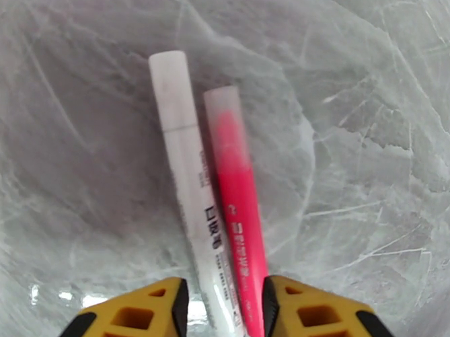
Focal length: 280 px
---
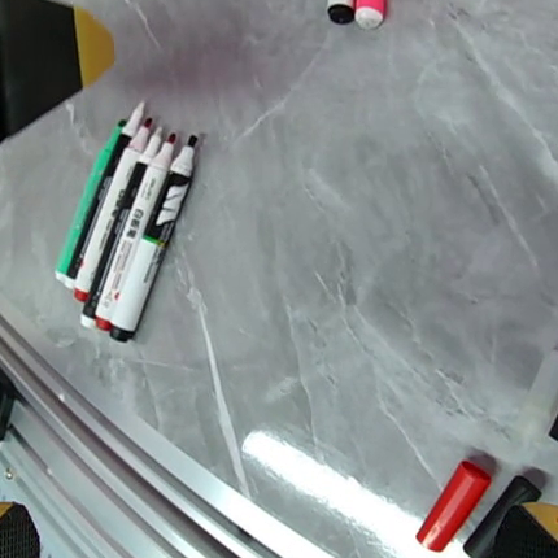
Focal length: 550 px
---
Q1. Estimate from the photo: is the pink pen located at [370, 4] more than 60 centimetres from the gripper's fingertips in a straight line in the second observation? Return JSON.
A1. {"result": false}

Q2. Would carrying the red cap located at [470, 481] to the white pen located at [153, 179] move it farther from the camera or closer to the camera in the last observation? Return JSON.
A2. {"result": "farther"}

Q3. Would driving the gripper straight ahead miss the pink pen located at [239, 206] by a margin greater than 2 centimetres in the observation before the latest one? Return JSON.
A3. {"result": false}

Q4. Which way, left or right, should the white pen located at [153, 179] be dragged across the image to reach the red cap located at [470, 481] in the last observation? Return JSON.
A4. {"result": "right"}

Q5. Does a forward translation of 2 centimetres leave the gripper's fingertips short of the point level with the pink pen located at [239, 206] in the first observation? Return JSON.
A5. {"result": true}

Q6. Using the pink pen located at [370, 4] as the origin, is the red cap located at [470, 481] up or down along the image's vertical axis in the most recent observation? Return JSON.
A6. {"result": "down"}

